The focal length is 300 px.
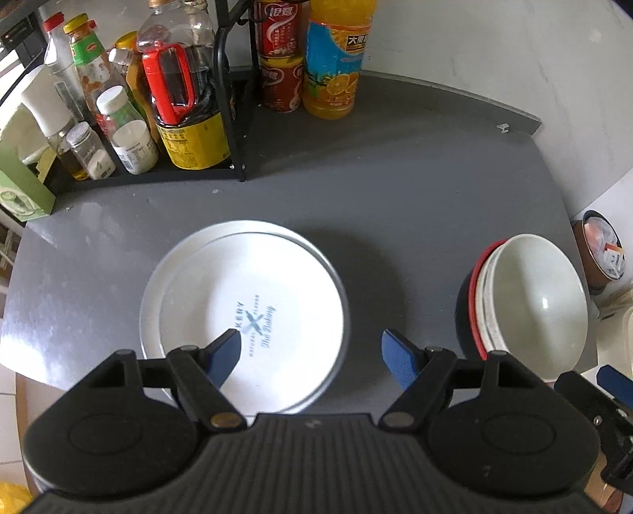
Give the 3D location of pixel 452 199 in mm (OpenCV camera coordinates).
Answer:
(201, -92, 388)

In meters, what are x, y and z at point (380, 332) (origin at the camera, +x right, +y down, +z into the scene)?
(0.073, 0.076, 0.312)

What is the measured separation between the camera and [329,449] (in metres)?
0.050

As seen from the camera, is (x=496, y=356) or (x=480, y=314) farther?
(x=480, y=314)

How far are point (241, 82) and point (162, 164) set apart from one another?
174 mm

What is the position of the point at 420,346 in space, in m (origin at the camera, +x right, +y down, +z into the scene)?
(0.121, 0.094, 0.308)

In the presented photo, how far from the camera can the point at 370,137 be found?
41.9 cm

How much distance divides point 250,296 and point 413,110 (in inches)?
16.66

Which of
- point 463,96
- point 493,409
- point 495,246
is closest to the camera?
point 493,409

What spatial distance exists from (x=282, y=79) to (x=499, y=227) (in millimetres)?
389

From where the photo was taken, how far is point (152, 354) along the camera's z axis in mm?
245

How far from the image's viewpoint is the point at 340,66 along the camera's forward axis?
0.328 meters

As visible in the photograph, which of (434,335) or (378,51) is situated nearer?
(434,335)

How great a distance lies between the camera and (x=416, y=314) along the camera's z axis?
1.057 ft

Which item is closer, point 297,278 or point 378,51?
point 297,278

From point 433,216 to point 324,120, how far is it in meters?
0.222

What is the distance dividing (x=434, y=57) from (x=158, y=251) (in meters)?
0.517

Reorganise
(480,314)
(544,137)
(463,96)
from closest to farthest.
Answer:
(480,314), (463,96), (544,137)

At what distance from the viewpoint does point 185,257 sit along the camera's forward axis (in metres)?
0.286

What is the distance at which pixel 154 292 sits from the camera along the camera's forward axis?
0.894 feet

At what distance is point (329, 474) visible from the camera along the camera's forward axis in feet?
0.143

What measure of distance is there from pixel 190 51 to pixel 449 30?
0.386 meters

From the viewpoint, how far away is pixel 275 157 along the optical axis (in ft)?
1.284
